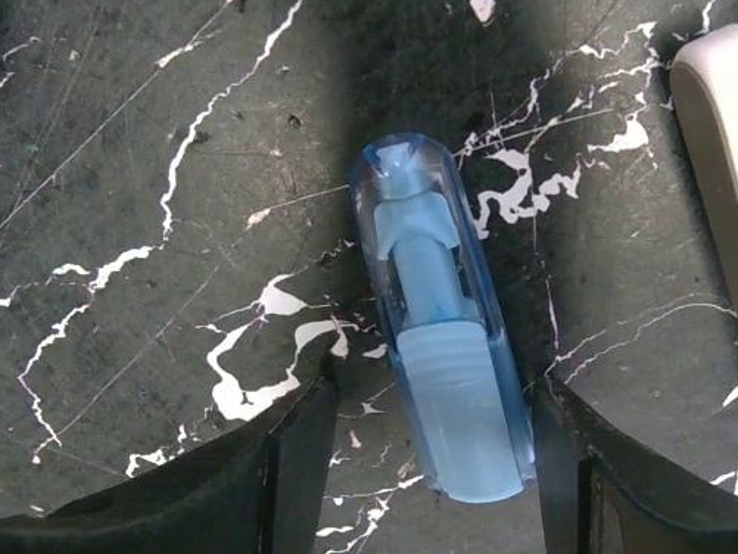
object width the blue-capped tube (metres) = 0.02
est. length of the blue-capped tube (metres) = 0.08
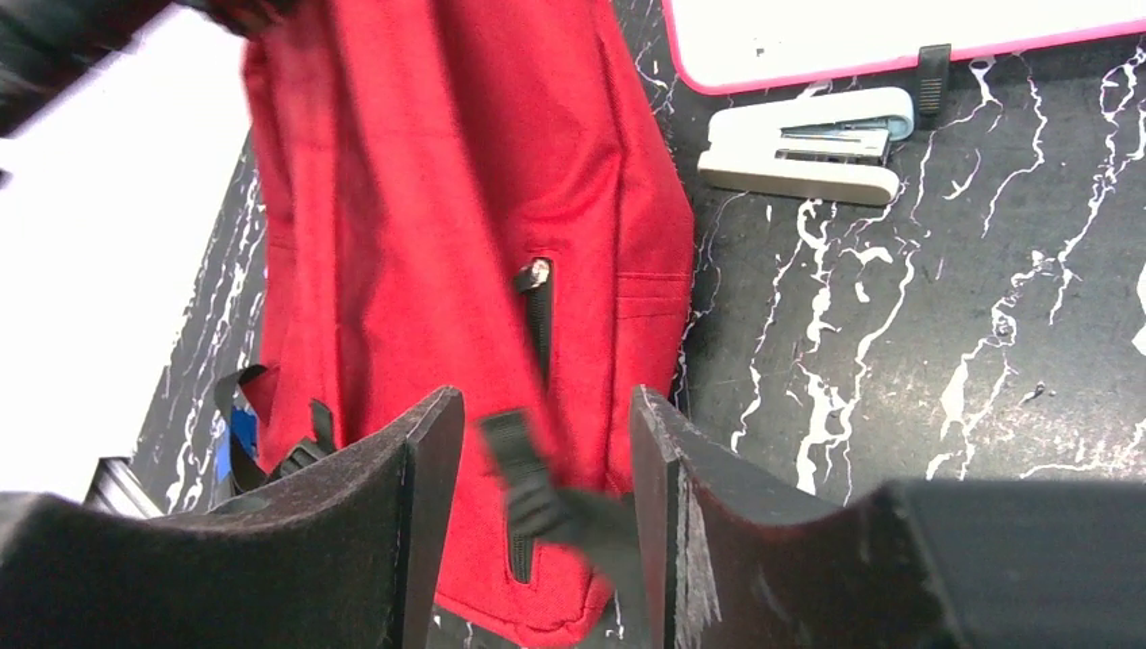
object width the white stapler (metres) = 0.05
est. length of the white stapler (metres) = 0.09
